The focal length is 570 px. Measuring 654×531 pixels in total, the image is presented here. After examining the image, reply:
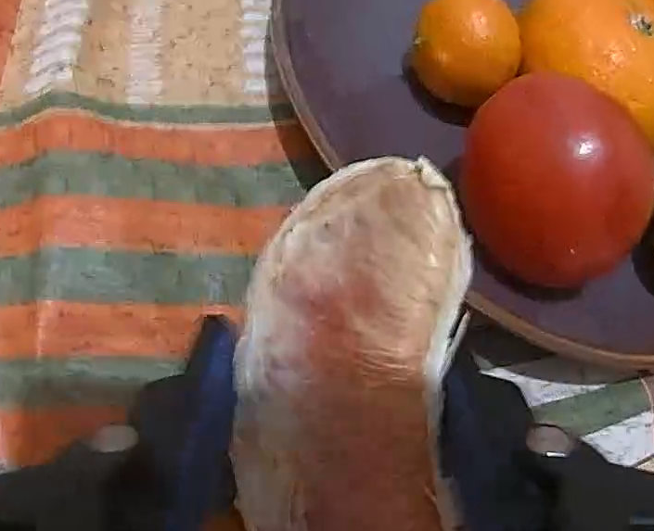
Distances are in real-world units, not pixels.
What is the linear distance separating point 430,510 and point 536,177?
6.8 cm

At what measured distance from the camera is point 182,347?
12.1cm

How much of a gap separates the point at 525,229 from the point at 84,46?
0.409 ft

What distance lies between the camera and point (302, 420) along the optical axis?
10.2cm

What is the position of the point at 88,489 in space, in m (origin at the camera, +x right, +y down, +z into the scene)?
(-0.032, 0.032, 0.069)

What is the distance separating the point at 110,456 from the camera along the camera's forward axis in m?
0.077

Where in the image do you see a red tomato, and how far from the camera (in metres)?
[561,180], 0.109 metres

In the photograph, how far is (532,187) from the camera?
11.1 cm

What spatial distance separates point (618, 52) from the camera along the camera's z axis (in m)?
0.130

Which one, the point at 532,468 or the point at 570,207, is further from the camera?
the point at 570,207

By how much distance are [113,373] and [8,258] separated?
0.038 meters

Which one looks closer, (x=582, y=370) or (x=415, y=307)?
(x=415, y=307)

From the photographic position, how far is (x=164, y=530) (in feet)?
0.219

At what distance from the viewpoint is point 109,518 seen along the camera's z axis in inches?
2.59

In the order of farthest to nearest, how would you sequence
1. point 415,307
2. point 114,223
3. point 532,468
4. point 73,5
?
point 73,5 > point 114,223 > point 415,307 > point 532,468

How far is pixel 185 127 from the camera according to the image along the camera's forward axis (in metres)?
0.143

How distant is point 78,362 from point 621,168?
4.89 inches

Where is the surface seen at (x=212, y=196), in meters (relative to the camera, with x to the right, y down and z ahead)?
(-0.028, -0.017, 0.137)
